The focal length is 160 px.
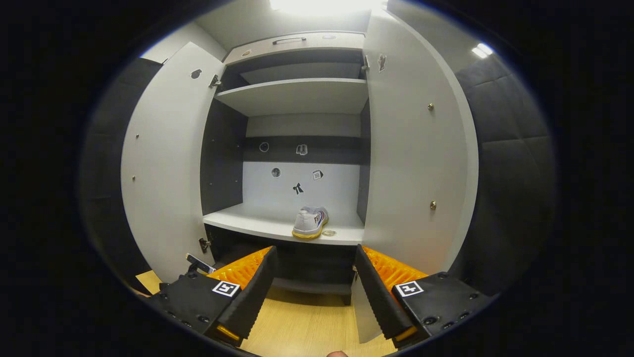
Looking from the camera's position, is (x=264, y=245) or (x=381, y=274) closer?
(x=381, y=274)

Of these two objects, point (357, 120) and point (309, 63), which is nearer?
point (309, 63)

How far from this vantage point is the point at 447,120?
0.275 feet

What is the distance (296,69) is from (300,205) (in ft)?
2.003

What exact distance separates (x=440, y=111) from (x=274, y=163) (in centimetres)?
60.3

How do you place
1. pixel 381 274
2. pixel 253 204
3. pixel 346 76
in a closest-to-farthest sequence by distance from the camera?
pixel 381 274 < pixel 346 76 < pixel 253 204

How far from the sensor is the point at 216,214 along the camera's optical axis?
1.391 feet

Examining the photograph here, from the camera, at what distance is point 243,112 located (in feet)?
1.796

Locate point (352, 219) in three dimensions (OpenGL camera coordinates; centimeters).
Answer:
(11.1, -13.9, -50.2)

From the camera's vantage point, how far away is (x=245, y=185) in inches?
25.17

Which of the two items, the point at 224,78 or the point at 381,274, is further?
the point at 224,78

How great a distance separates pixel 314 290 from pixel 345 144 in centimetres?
57.8

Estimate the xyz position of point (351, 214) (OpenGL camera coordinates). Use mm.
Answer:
(120, -135, -556)

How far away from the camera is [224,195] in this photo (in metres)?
0.508

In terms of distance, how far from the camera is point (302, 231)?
33.8 centimetres

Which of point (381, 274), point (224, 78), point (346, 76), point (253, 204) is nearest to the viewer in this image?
point (381, 274)

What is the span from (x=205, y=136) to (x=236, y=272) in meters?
0.458

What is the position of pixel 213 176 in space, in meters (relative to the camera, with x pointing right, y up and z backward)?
(-0.346, 0.020, -0.437)

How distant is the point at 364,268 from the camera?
4.43 inches

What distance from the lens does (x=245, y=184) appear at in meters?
0.639

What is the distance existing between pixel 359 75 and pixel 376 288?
0.658 m

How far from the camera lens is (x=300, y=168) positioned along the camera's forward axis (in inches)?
24.26

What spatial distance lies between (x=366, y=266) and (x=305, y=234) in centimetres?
24.5
